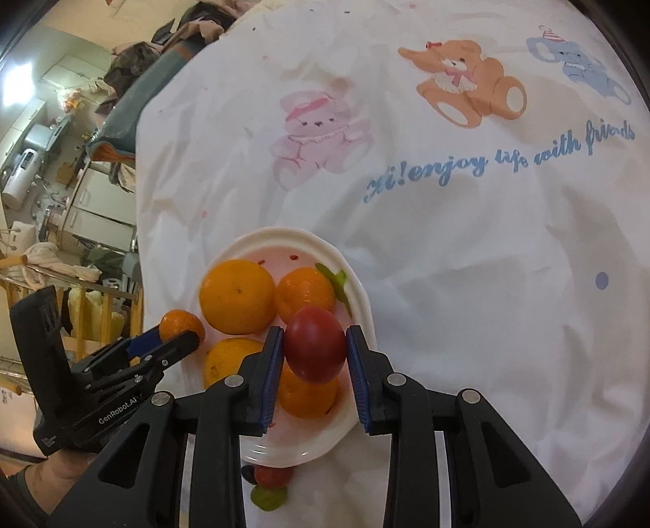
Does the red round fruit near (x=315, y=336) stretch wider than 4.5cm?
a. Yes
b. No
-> b. No
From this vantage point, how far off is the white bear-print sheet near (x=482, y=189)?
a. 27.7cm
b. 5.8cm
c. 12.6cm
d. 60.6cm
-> c. 12.6cm
